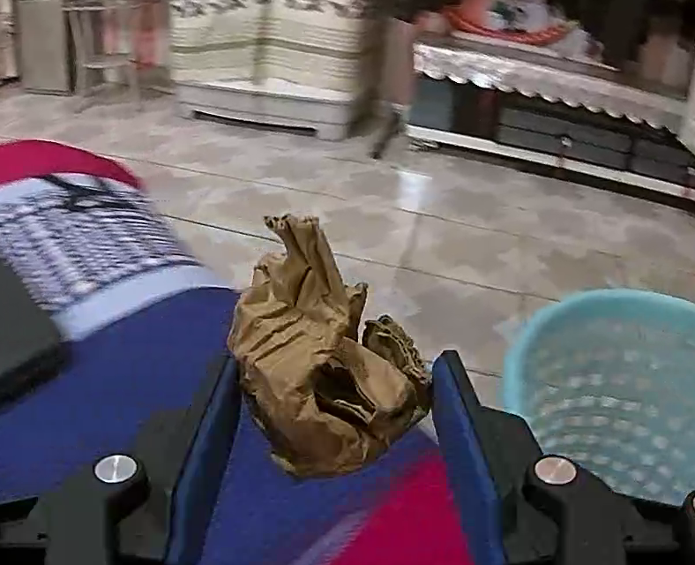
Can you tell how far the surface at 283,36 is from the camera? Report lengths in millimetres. 1791 millimetres.
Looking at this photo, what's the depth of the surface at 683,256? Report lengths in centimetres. 150.3 centimetres.
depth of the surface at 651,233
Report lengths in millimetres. 1619 millimetres.
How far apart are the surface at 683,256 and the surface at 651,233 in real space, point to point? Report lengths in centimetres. 15.2 centimetres.
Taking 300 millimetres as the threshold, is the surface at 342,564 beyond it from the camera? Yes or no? No.
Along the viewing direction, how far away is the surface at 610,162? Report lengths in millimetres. 1814 millimetres.
